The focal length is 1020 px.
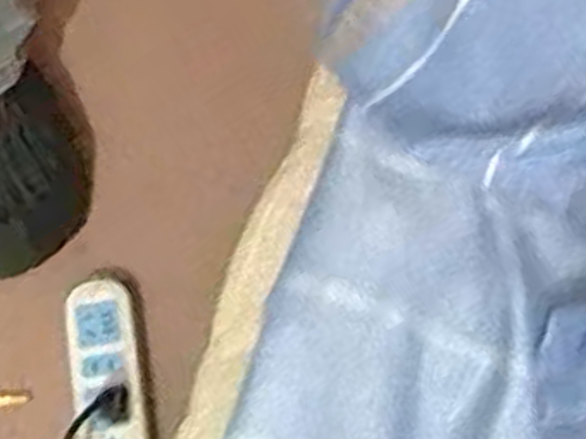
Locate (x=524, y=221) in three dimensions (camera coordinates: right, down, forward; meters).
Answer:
(0.085, 0.001, 0.373)

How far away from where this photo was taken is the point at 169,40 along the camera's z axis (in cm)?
109.3

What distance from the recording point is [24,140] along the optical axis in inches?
31.48

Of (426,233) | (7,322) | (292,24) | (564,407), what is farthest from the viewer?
(292,24)

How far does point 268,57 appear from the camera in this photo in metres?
1.079

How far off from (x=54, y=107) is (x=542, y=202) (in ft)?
1.792

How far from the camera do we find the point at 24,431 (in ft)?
2.588

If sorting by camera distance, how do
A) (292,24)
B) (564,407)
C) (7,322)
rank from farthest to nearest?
(292,24)
(7,322)
(564,407)

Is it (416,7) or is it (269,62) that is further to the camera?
(269,62)

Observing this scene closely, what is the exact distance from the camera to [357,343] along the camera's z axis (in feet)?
1.159

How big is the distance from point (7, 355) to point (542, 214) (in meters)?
0.543

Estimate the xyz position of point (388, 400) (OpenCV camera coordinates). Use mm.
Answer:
(33, 63, 355)

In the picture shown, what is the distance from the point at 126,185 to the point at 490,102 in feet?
2.433

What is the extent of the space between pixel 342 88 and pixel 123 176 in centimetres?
70.0

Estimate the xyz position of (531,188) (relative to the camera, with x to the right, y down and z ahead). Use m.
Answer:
(0.088, -0.011, 0.373)

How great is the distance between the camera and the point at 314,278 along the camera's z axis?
365mm

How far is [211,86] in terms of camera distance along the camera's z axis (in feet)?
3.582

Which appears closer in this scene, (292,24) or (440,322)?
(440,322)

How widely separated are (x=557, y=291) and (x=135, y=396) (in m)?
0.482

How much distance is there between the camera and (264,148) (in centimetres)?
107.7

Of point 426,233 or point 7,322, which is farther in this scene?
point 7,322

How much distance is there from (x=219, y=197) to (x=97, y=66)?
0.624 ft

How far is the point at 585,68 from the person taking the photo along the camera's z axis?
1.239 feet
